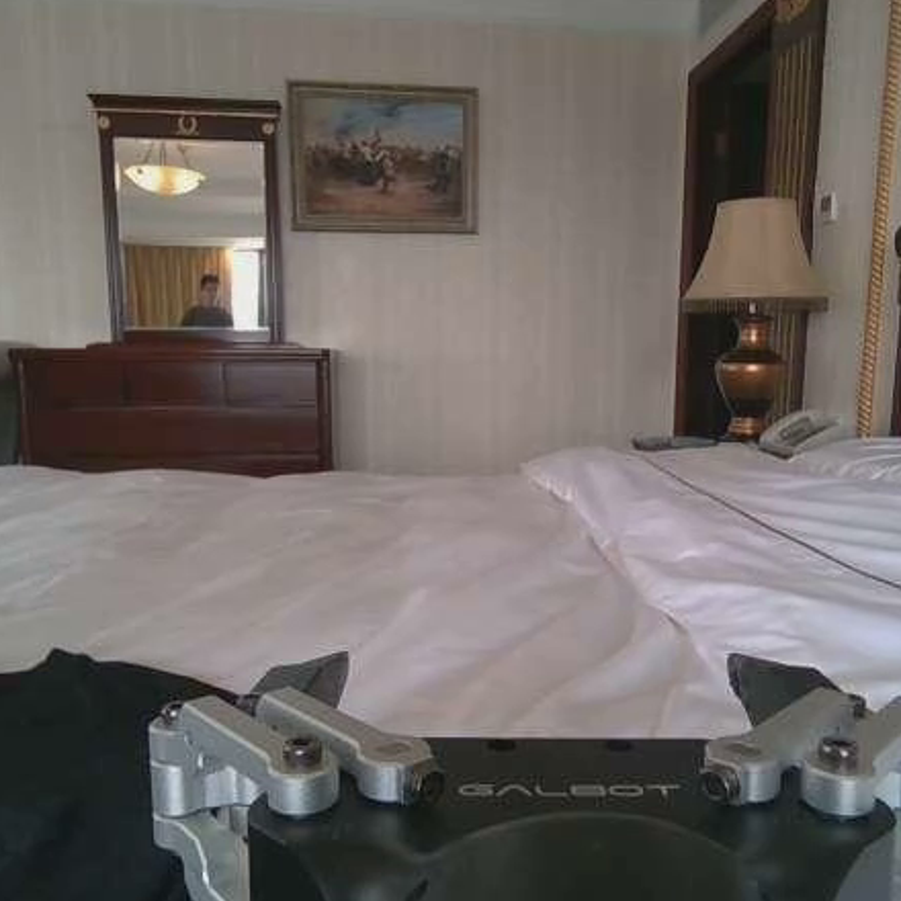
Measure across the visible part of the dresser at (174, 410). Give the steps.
Physical size ≈ 114.3 cm
Edges: (21, 410), (330, 410)
Apparent size = 330 − 21 = 309 px
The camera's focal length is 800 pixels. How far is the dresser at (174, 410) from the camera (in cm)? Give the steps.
Distance = focal length × physical size / apparent size = 800 × 114.3 / 309 = 295.9 cm
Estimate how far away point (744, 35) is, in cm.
298.3
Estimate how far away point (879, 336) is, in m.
2.191
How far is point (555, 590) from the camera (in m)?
0.844
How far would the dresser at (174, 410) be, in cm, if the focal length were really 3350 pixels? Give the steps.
Distance = focal length × physical size / apparent size = 3350 × 114.3 / 309 = 1239.2 cm
